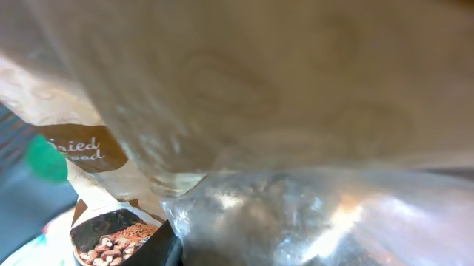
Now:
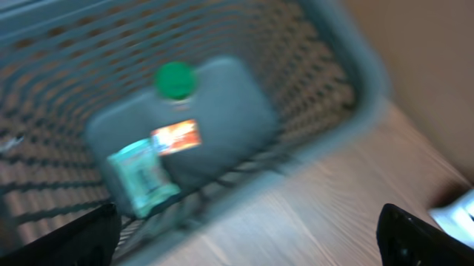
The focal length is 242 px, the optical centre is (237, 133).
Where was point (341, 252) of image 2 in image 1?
out of view
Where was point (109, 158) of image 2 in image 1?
out of view
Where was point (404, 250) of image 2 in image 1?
on the gripper
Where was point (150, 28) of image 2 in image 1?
out of view
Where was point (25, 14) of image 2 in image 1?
out of view
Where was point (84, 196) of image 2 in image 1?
out of view
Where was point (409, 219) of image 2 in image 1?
on the gripper
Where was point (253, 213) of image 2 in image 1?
out of view
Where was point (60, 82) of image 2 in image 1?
out of view
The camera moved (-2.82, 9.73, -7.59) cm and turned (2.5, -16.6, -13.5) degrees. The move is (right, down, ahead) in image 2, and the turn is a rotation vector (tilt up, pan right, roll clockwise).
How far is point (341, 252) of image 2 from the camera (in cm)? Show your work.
In image 1: out of view, so can't triangulate
Depth ~ 49.8 cm
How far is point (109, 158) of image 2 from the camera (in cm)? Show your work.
In image 1: out of view, so can't triangulate
Depth ~ 45.1 cm
